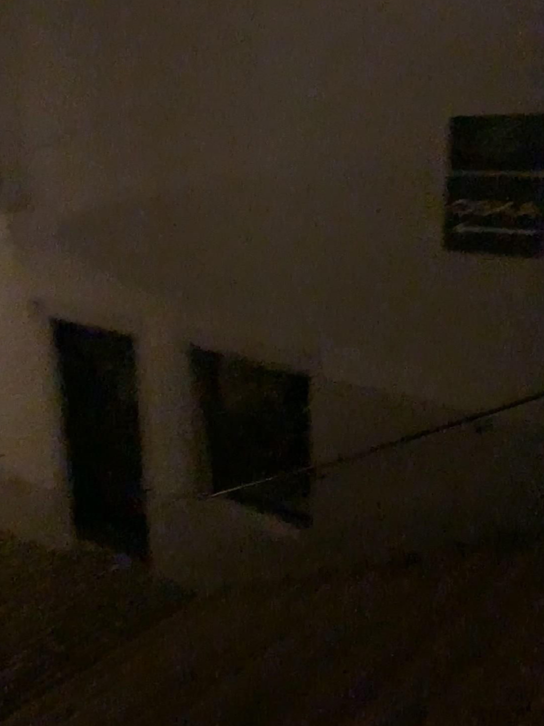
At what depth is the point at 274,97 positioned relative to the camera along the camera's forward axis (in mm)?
4847

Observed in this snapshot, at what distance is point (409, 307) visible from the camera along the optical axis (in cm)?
460

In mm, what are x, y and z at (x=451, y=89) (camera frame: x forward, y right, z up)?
(4074, 937, 1425)

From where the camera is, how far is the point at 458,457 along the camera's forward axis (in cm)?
465

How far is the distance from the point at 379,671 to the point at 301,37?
343 cm

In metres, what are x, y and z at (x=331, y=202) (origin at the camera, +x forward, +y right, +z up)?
(4.76, 0.36, 0.97)

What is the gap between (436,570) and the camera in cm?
449

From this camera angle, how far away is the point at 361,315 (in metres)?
4.86

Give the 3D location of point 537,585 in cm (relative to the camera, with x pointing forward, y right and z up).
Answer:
(364, 122, -102)

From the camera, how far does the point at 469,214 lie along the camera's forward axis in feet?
13.7

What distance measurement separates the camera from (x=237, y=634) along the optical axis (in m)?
4.74

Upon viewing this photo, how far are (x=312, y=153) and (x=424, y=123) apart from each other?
0.78m

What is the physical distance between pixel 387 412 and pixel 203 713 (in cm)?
206

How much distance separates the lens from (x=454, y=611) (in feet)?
12.1

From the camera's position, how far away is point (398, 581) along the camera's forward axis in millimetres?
4518
